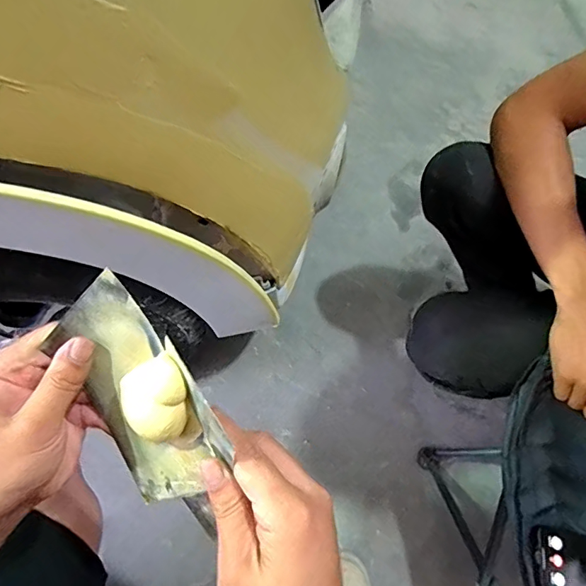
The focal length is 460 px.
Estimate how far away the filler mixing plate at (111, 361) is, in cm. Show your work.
Opposite edges: (71, 304), (201, 492)
True span ~ 14.4 cm
Span in the image = sqrt((201 - 71)**2 + (492 - 304)**2) = 229 px
Distance = focal length * true span / span in the image = 460 * 14.4 / 229 = 28.9 cm
